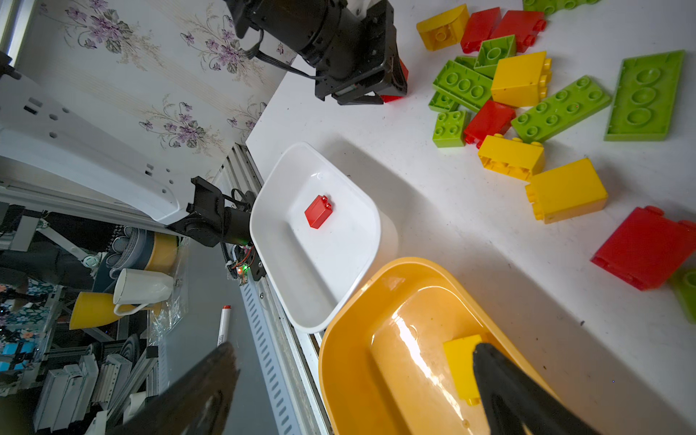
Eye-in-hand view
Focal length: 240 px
* **in-plane offset from the gripper axis to the red lego @ (523, 23):** right 7.1 inches and up 5.6 inches
* **the white plastic tray @ (317, 263) axial distance ahead of gripper:** 9.3 inches
* **tool tip to the orange-yellow plastic tray @ (385, 376):** 8.0 inches
* **the white plastic tray @ (317, 263) sideways correction:** left 1.9 inches
* **TCP to the red lego @ (523, 23) along tool axis:** 9.8 inches
